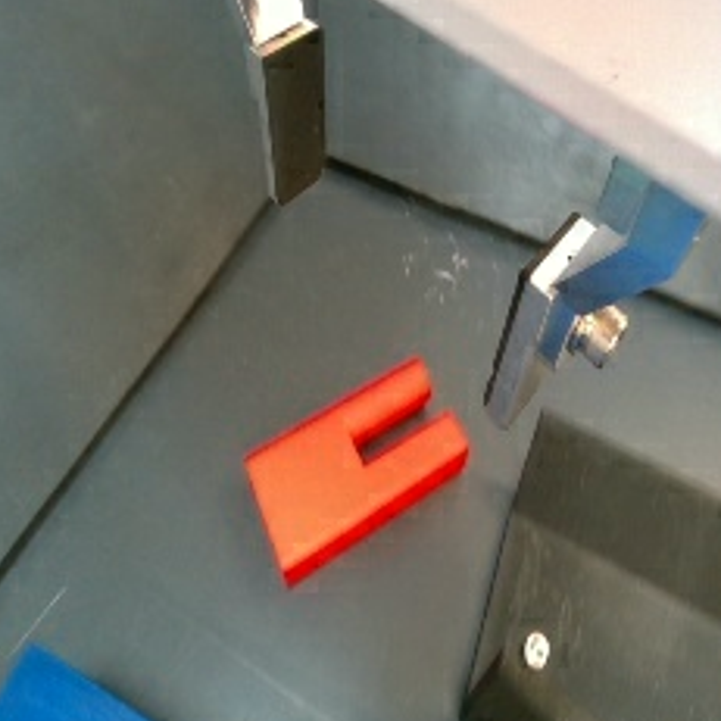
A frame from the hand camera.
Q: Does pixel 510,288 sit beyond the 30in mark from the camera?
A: no
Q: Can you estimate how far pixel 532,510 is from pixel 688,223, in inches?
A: about 6.6in
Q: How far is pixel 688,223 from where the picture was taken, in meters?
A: about 0.087m
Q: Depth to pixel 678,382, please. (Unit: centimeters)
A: about 28.2cm
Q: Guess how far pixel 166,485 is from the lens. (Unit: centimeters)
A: about 25.2cm
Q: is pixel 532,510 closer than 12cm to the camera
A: no
